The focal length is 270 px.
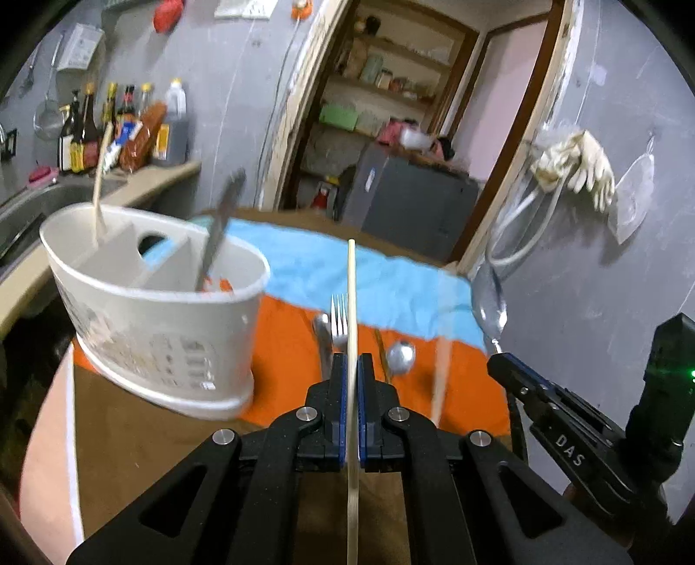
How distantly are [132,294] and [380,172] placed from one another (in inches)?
42.29

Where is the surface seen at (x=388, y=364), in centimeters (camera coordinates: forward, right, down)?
(28.6, 4.4, 7.9)

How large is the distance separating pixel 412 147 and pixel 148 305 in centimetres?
140.2

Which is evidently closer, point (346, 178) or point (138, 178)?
point (138, 178)

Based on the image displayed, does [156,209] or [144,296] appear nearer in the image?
[144,296]

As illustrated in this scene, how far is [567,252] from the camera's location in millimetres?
573

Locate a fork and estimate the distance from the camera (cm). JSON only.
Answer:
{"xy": [339, 320], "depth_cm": 30.0}

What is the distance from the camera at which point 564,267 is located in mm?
584

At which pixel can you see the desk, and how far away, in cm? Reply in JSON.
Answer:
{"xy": [143, 439], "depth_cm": 13.2}

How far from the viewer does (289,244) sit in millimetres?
374

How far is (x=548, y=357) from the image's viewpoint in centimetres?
58.0

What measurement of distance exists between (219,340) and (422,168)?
110.2 cm

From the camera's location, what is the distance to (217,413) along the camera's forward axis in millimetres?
174

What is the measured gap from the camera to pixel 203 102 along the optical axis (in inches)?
20.23

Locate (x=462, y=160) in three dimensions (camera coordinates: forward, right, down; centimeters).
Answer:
(134.4, 67.6, -79.0)

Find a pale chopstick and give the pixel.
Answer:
(351, 348)

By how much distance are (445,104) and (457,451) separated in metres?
2.073

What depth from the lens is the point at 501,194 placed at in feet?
2.417

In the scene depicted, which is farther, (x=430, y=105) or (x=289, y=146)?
(x=430, y=105)

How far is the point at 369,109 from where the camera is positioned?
5.287 ft

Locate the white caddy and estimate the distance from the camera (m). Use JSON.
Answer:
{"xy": [161, 322], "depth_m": 0.110}
